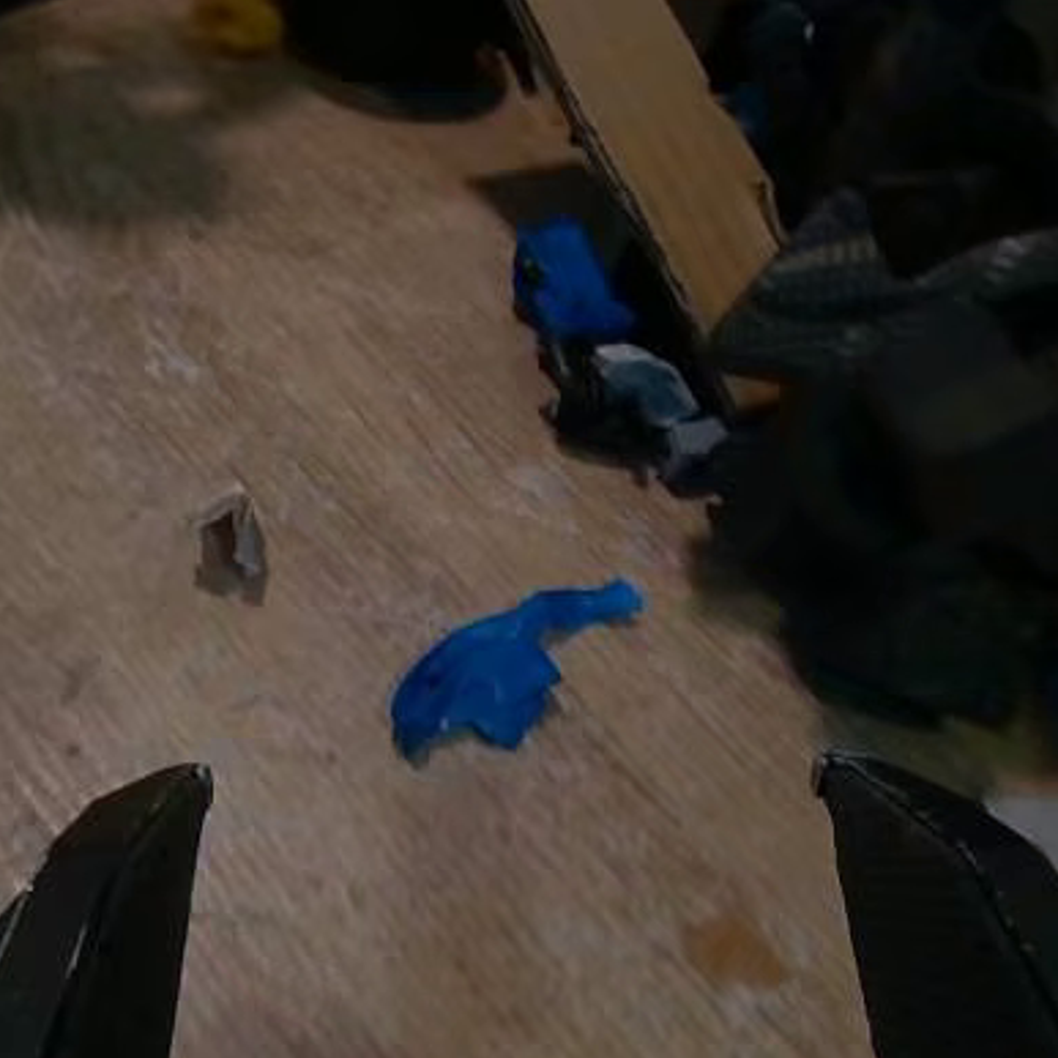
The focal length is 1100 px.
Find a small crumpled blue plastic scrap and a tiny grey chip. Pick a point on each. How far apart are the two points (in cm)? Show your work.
Small crumpled blue plastic scrap: at (490, 673), depth ~ 19.7 cm
Tiny grey chip: at (233, 545), depth ~ 21.1 cm
Offset in the image plane ~ 5.4 cm
Depth offset = 21.1 - 19.7 = 1.4 cm
Straight-line distance = sqrt(offset in the image plane**2 + depth offset**2) = sqrt(5.4**2 + 1.4**2) = 5.6 cm
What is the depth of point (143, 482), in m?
0.220
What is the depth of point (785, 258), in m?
0.192
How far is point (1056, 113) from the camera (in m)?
0.225
